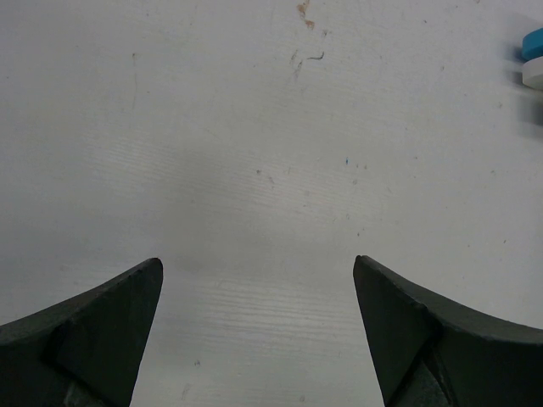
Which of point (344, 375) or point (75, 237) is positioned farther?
point (344, 375)

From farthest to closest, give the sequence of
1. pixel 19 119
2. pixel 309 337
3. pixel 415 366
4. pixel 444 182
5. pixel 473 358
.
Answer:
pixel 444 182 > pixel 309 337 > pixel 19 119 > pixel 415 366 > pixel 473 358

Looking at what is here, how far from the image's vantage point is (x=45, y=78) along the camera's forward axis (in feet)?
0.732

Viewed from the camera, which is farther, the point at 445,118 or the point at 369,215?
the point at 445,118

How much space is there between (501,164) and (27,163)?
1.331 ft

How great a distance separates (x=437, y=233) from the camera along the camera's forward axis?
305mm

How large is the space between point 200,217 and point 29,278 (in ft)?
0.396

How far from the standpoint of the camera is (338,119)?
0.917ft

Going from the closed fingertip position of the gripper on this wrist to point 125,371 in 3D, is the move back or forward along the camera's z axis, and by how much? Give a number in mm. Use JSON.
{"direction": "back", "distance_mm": 41}

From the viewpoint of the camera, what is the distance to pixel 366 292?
0.127 meters

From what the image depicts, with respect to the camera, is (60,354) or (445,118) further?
(445,118)

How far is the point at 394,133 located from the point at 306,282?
152mm

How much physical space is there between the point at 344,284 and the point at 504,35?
29.5 centimetres

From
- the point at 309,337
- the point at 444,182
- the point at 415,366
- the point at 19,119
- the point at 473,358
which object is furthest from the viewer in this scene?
the point at 444,182

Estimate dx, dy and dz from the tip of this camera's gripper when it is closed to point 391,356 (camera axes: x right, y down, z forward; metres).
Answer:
(0.044, 0.023, -0.046)

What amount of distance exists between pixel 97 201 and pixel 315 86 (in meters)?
0.189

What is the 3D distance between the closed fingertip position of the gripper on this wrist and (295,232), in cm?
12.3

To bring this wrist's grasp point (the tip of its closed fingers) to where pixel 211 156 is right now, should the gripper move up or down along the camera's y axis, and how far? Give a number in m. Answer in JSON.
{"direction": "up", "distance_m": 0.062}

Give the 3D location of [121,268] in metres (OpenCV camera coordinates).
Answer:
(-0.111, 0.045, 0.236)

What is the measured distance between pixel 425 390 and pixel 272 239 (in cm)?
18.9

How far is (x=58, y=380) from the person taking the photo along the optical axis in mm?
74

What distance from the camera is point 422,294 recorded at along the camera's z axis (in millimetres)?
95

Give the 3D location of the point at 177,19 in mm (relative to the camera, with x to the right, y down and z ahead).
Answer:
(-74, -140, 245)

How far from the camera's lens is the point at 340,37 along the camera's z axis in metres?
0.280

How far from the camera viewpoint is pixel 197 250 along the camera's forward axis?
249 millimetres

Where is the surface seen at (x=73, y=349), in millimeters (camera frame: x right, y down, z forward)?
(-50, 35, 80)

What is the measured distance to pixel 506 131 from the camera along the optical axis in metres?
0.326
